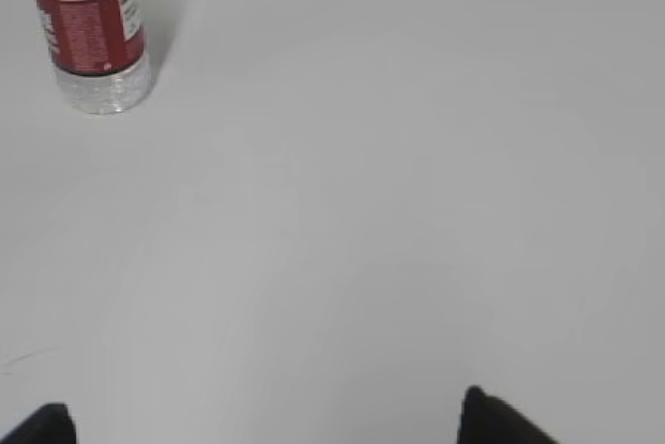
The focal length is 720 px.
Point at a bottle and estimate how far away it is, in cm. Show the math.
Pixel: (90, 5)
Edge pixels: (49, 44), (143, 29)
Size in the image = √((143 - 49)² + (44 - 29)²) = 95 px
Physical size ≈ 5.9 cm
Distance = focal length × physical size / size in the image = 720 × 5.9 / 95 = 44.7 cm
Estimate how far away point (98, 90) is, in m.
0.476
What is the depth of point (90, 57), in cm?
45.5
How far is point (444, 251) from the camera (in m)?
0.428
